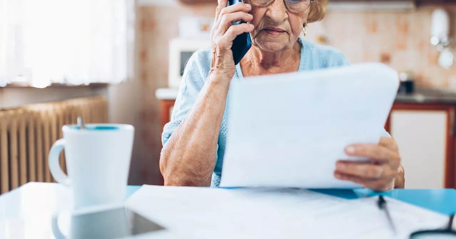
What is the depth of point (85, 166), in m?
0.57
